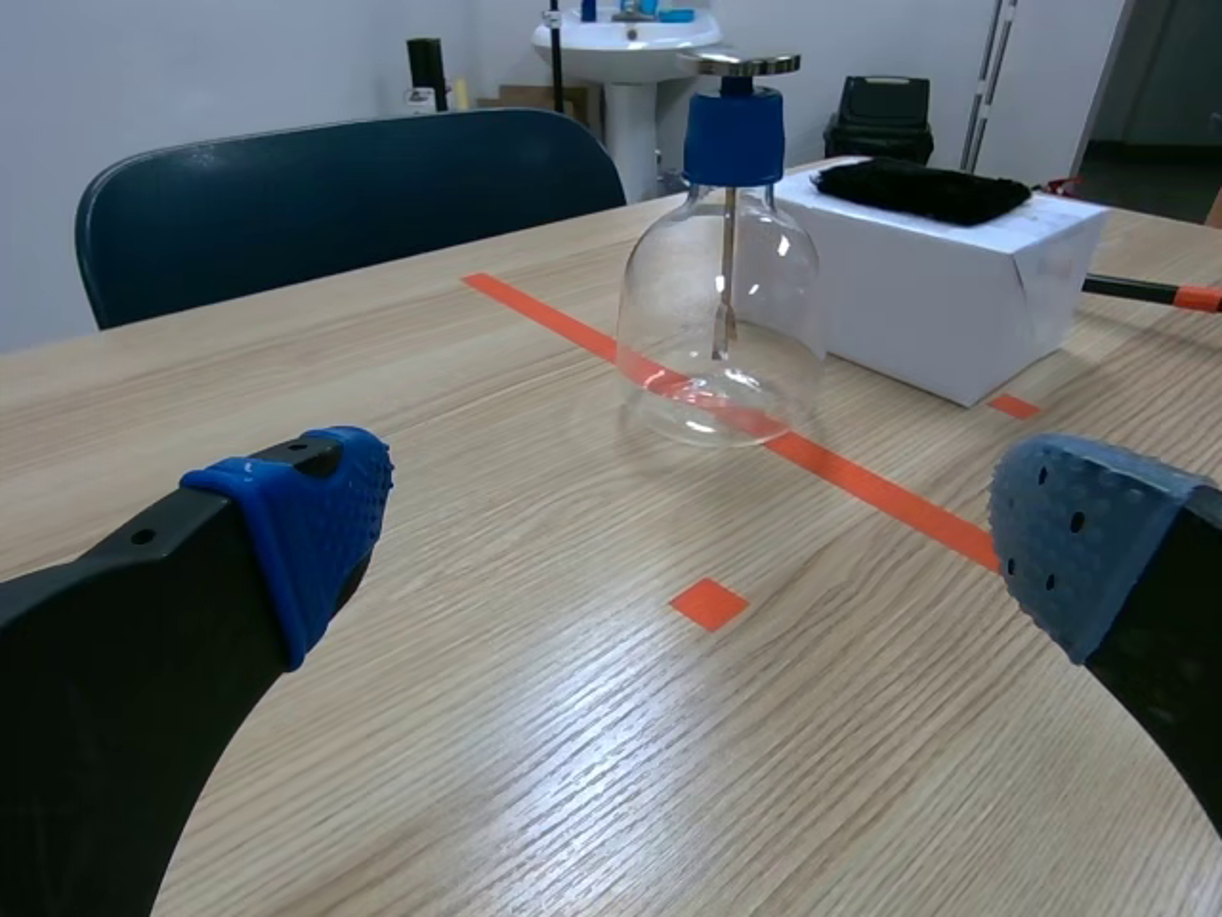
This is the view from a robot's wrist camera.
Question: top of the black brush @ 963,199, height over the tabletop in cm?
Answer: Its top is 8.7 cm up.

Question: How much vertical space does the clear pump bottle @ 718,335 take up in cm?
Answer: It stands 14.3 cm high.

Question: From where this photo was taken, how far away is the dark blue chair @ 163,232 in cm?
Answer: Its depth is about 49.0 cm.

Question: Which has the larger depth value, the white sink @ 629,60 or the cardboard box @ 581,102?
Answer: It would be the cardboard box.

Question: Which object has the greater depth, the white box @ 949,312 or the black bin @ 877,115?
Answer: The black bin lies farther out.

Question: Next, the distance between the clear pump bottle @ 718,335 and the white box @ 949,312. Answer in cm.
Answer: It's about 13.0 cm.

